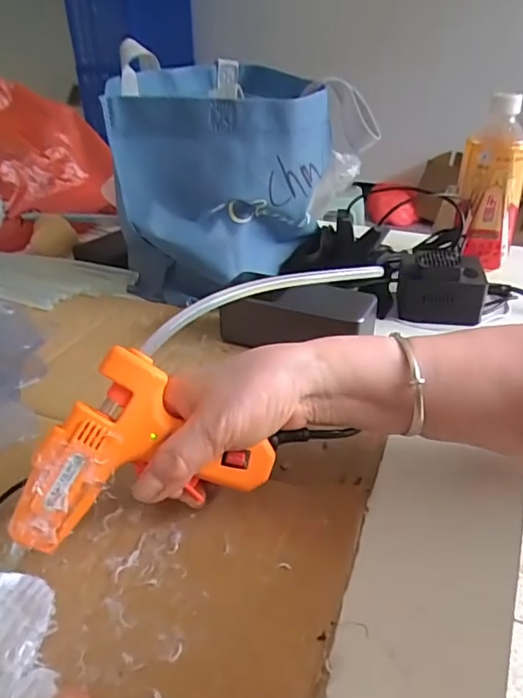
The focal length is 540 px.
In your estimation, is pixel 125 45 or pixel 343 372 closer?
pixel 343 372

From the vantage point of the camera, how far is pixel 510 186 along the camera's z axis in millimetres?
576

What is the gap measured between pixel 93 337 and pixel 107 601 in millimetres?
279

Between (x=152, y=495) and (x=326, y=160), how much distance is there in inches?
14.86

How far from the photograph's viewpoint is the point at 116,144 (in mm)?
471

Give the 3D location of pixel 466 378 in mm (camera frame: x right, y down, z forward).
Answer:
(117, 17, 308)

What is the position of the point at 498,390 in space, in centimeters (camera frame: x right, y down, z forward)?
(13.5, 2.4, 30.6)

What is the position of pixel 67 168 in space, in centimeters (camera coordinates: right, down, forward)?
(-32.5, -30.2, 90.2)

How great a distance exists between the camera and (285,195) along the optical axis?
509 mm

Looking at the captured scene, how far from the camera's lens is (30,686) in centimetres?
23.5

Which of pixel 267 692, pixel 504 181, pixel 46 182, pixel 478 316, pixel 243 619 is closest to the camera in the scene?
pixel 267 692

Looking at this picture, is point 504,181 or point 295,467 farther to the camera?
point 504,181

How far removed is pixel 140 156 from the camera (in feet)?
1.569

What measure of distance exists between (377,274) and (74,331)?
29.0 cm

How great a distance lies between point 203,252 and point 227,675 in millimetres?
375

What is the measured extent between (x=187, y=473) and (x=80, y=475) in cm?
5.5

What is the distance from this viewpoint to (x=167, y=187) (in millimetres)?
498

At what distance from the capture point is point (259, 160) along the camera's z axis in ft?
1.576

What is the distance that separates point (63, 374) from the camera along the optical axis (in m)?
0.451

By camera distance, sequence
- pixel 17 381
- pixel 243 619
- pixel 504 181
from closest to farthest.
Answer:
pixel 243 619, pixel 17 381, pixel 504 181

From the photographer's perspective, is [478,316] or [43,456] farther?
[478,316]

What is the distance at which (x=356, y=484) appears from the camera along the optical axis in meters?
0.339

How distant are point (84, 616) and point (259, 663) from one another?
9.0cm
